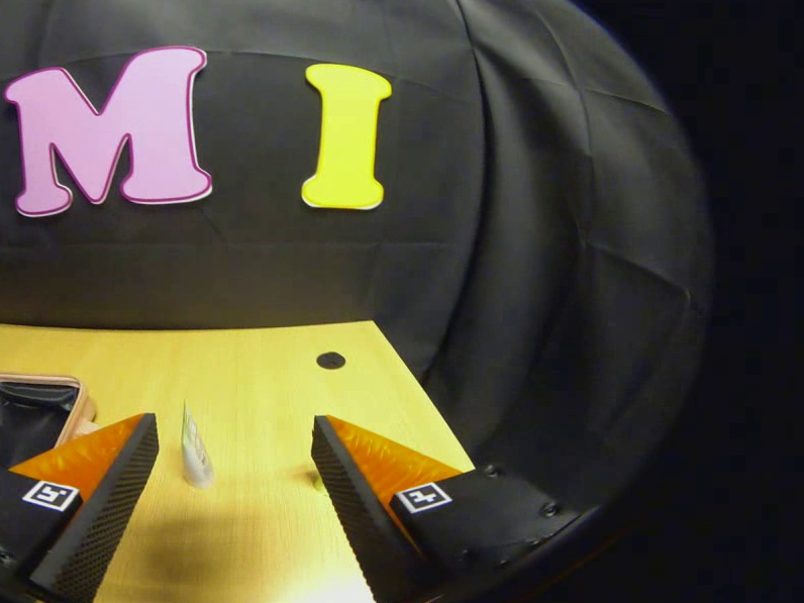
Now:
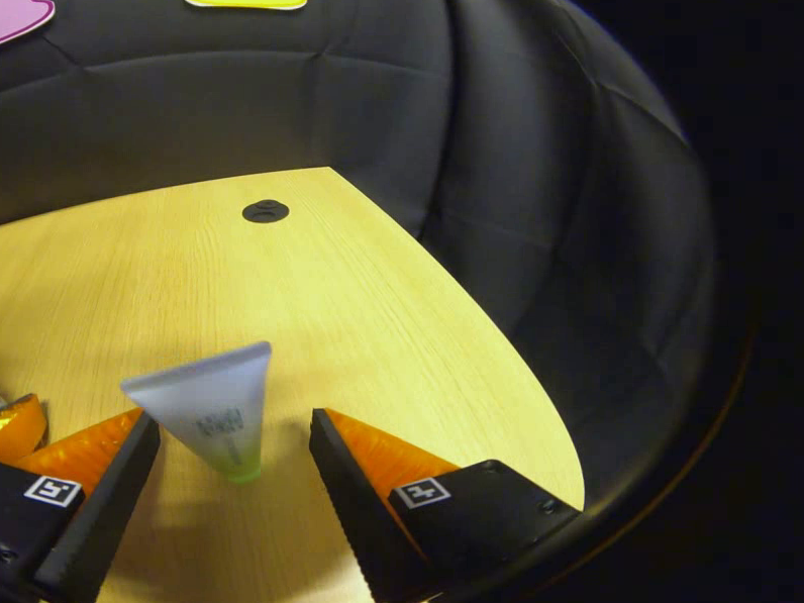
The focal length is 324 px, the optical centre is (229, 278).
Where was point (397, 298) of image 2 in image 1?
[400, 420]
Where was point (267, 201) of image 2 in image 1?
[332, 353]
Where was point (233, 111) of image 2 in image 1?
[318, 283]
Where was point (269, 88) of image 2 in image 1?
[344, 269]
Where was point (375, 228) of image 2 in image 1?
[395, 375]
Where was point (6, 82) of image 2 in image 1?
[162, 233]
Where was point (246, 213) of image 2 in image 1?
[319, 361]
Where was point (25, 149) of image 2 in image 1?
[166, 286]
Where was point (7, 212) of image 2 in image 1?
[134, 322]
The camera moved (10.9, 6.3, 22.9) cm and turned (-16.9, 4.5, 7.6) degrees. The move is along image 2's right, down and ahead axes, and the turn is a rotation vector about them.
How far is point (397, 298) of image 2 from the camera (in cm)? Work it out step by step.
Match in image 1: (400, 420)
Lens distortion: too large to triangulate
Depth ≈ 24.1 cm
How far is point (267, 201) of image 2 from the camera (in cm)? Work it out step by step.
Match in image 1: (332, 353)
Lens distortion: too large to triangulate
Depth ≈ 39.3 cm
